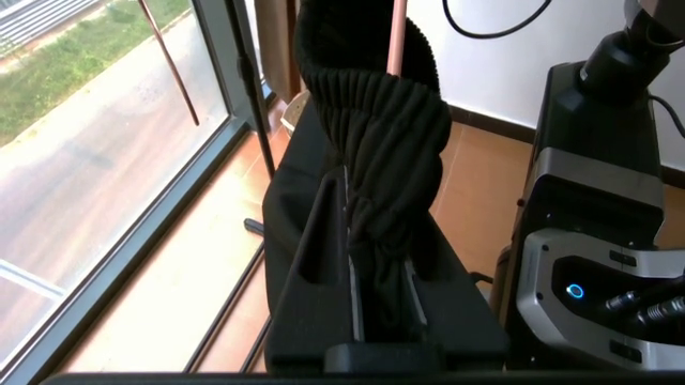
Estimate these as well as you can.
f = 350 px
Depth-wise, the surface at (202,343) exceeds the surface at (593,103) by 670 mm.
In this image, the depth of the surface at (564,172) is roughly 434 mm.
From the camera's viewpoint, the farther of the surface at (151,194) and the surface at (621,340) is the surface at (151,194).
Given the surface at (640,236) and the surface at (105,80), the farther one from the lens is the surface at (105,80).
